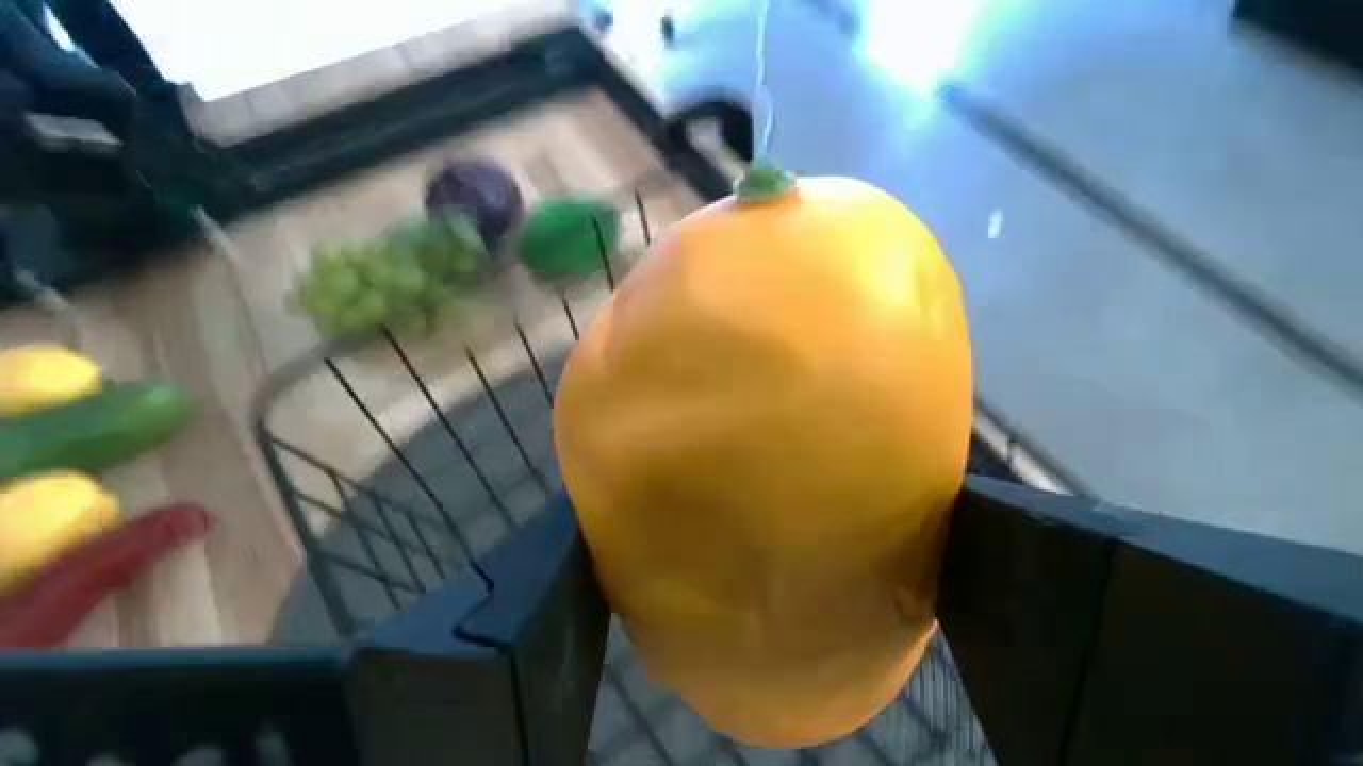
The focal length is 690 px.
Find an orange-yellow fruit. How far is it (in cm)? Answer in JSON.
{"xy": [769, 460], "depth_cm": 7.7}
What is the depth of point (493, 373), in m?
0.41
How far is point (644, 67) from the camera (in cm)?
57.1
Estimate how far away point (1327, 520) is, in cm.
120.5
